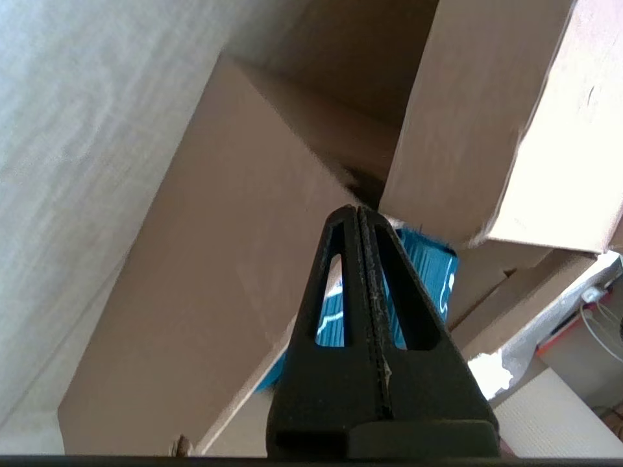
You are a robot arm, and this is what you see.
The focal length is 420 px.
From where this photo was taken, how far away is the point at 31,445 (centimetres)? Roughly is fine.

The point at 31,445 appears at a camera distance of 31 cm.

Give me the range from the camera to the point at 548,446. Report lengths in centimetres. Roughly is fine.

The camera is separated from the point at 548,446 by 117 cm.

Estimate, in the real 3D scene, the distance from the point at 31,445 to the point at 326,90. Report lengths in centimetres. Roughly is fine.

The 3D distance between the point at 31,445 and the point at 326,90 comes to 33 cm.

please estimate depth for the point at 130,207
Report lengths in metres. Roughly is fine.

From where the picture was taken, the point at 130,207 is about 0.22 m away.

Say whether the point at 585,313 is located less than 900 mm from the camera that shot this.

No.

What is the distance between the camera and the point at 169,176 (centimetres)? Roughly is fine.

In this image, the depth of the point at 169,176 is roughly 21 cm.

